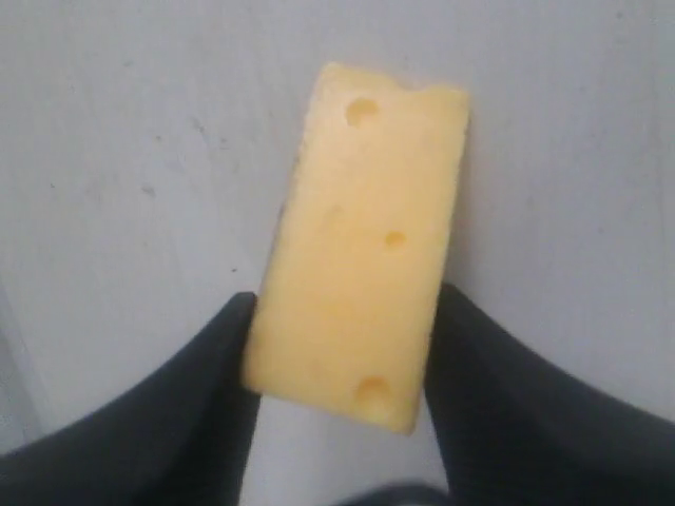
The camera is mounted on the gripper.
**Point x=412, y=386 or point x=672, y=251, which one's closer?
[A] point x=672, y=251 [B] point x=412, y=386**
B

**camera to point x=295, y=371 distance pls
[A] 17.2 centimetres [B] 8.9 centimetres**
B

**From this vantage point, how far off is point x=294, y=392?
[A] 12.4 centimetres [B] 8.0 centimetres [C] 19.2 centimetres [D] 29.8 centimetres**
B

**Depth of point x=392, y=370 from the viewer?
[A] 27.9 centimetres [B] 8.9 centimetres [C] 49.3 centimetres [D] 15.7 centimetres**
B

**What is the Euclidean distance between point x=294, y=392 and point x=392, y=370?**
1.8 centimetres

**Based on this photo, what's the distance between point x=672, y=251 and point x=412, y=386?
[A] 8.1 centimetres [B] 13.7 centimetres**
A

